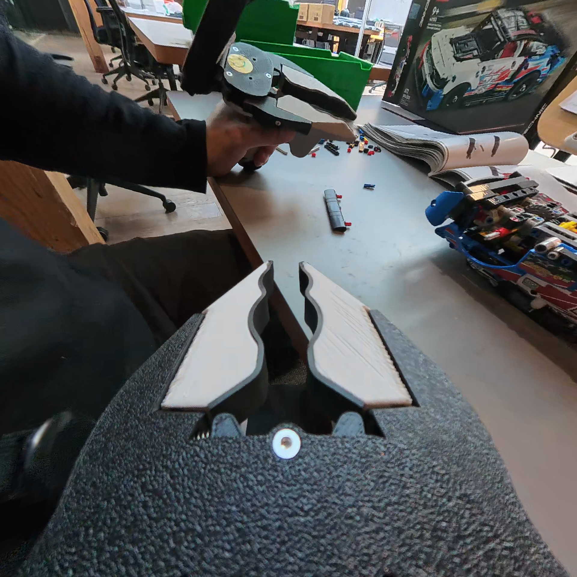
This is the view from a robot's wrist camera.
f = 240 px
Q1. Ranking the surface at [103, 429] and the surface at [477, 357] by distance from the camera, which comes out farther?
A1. The surface at [477, 357].

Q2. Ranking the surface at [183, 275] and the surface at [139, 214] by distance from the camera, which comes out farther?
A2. The surface at [139, 214].

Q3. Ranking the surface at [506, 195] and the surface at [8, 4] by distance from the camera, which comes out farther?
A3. The surface at [8, 4].

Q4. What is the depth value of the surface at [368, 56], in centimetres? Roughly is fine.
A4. ~427 centimeters.

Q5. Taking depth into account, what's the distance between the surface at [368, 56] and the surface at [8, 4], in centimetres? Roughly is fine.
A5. ~611 centimeters.

